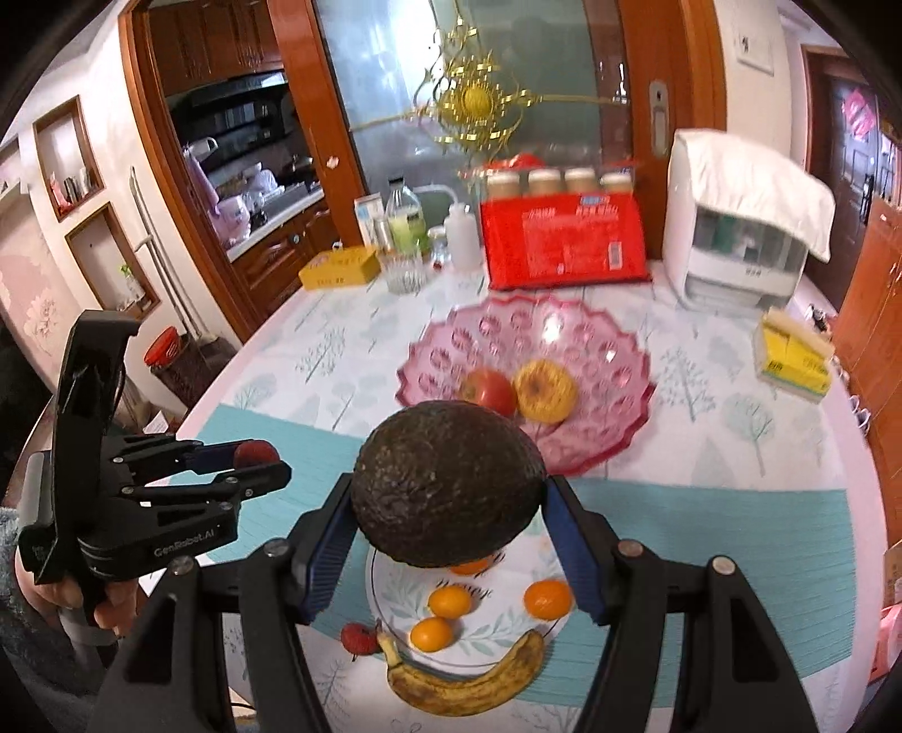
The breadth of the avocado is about 6 centimeters.
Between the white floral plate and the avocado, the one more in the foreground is the avocado.
